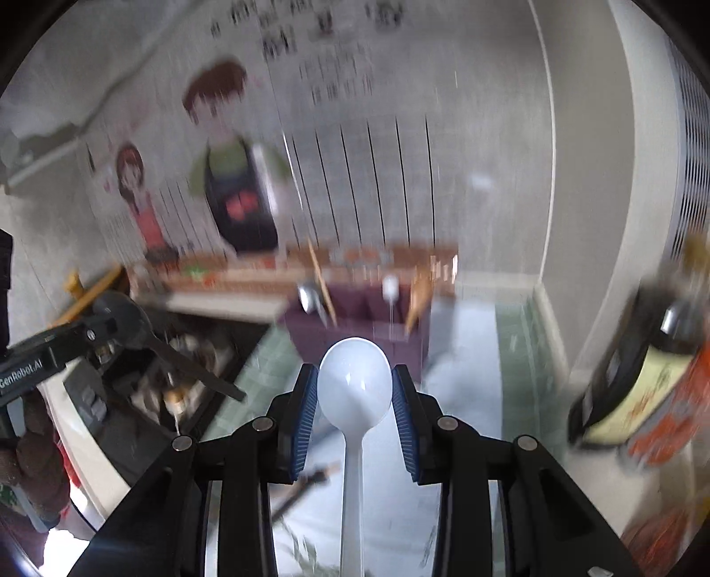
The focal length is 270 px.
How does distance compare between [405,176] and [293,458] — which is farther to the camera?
[405,176]

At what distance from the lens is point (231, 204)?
1.578ft

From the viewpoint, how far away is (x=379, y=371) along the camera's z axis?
0.119m

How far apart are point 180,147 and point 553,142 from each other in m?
0.669

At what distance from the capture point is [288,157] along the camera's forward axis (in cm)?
39.1

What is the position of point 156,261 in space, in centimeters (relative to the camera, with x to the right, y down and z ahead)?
(-61.9, -12.7, 68.9)

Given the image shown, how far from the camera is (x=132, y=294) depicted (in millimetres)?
810

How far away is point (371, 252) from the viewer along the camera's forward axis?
1.512 feet

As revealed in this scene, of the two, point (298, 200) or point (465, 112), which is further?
point (298, 200)

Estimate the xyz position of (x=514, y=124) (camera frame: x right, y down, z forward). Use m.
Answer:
(0.214, -0.237, 0.261)

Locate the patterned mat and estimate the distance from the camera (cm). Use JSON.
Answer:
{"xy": [466, 355], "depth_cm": 37.0}

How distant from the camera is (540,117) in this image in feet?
0.781

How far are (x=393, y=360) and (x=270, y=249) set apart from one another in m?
0.344

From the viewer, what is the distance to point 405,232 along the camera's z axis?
419mm

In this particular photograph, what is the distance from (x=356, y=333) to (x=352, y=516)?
0.783ft

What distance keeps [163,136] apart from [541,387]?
823 mm

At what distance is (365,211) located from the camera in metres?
0.417
